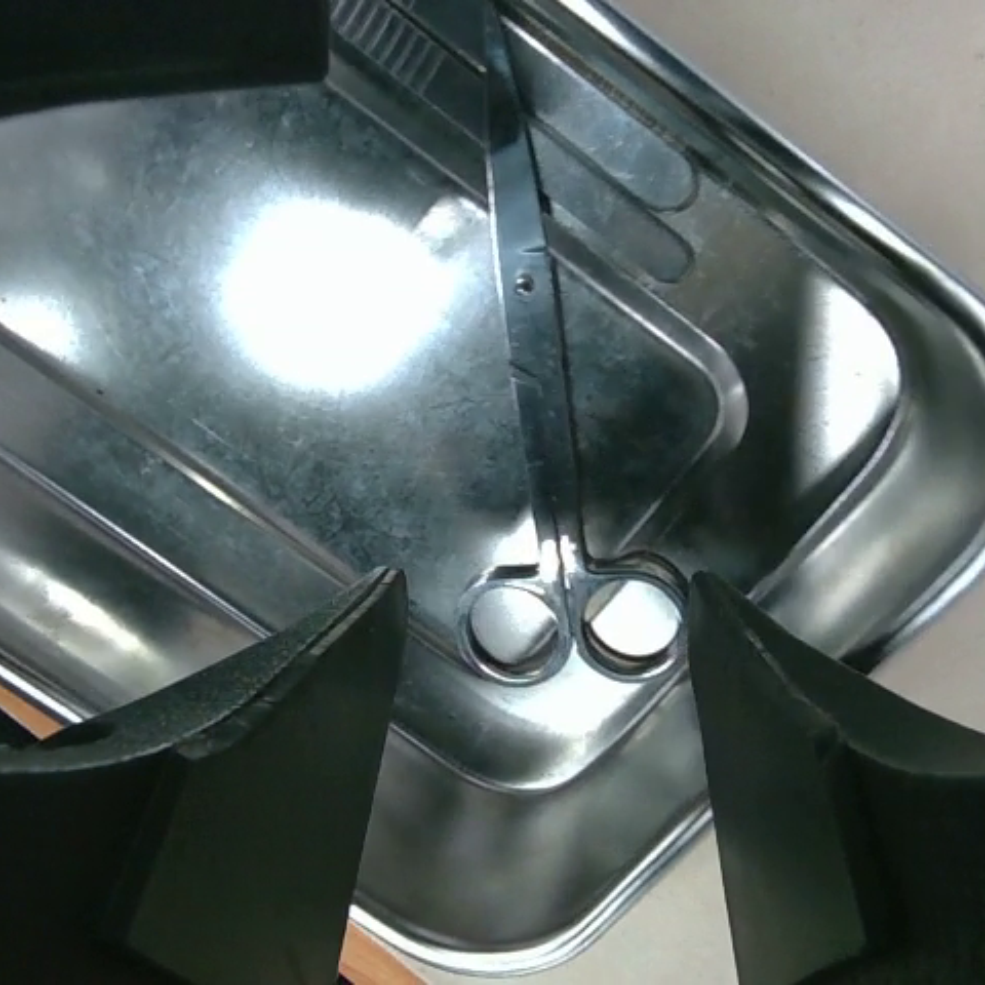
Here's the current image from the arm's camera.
| lateral correction for the shiny steel tray seen at <218, 347> | left |
| measured depth of the shiny steel tray seen at <218, 347> | 170mm |
